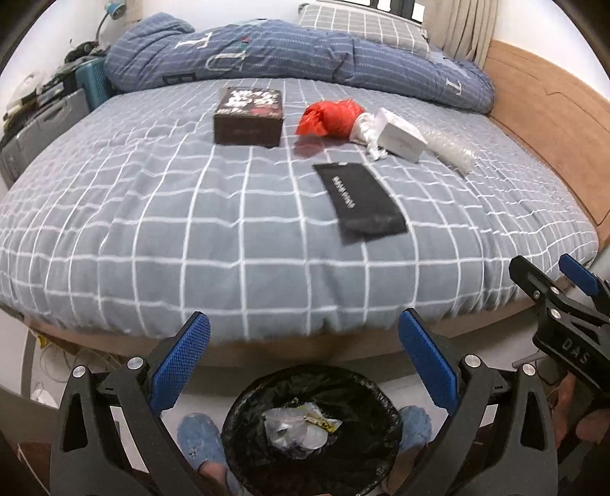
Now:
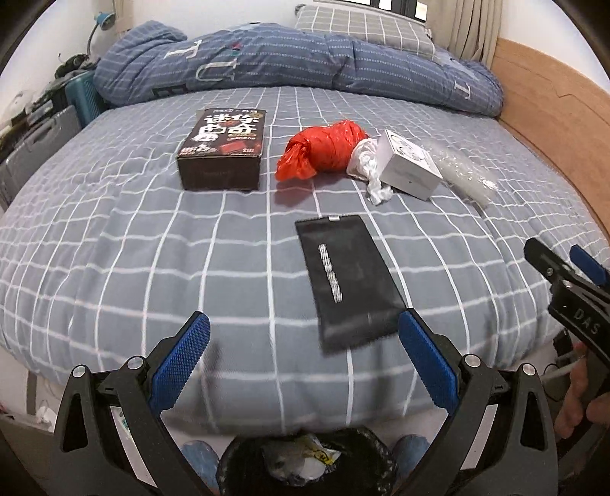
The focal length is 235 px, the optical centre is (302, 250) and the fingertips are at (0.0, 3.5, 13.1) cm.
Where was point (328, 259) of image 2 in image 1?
[341, 185]
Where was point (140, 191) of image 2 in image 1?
[175, 144]
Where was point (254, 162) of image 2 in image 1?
[278, 124]
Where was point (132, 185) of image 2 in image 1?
[165, 141]
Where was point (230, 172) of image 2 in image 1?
[256, 131]
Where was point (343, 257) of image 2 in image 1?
[353, 184]
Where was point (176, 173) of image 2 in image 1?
[208, 132]
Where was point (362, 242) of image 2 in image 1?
[366, 178]
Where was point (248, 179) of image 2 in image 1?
[271, 138]
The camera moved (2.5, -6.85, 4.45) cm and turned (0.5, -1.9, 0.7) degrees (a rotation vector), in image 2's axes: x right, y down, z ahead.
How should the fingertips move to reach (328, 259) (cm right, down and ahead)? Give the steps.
Same point in image 1: (341, 185)
Lens distortion: small
Without the rotation = (341, 185) rotated by (-0.5, 1.9, -0.7) degrees = (348, 186)
Shift in y = 186 - 259 = -73 px
Pixels from centre = 186 - 250 = -64 px
Depth = (focal length * move down - pixels from centre * move ahead) / shift = (235 * (-6.85) - (-64) * 4.45) / (-73) = (-1609.75 - (-284.8)) / (-73) = -1324.95 / (-73) = 18.2 cm
Right of the camera = (x - centre x) * depth / focal length = (328 - 302) * 18.2 / 235 = 2.0 cm
Down from the camera = (y - centre y) * depth / focal length = (259 - 250) * 18.2 / 235 = 0.7 cm
From the fingertips = (right, down, depth) - fingertips = (2.0, 0.7, 18.2) - (0.0, 3.5, 13.1) = (2.0, -2.8, 5.1) cm
Would closing now pinch that exact spot? no
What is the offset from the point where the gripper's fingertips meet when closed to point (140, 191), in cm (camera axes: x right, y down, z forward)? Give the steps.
Same point in image 1: (175, 144)
Lens distortion: too large to triangulate
Depth by eye ≈ 22.3 cm
Right of the camera ≈ -19.1 cm
Down from the camera ≈ -7.0 cm
From the fingertips = (right, down, depth) - fingertips = (-19.1, -7.0, 22.3) - (0.0, 3.5, 13.1) = (-19.1, -10.5, 9.2) cm
Would closing now pinch that exact spot? no
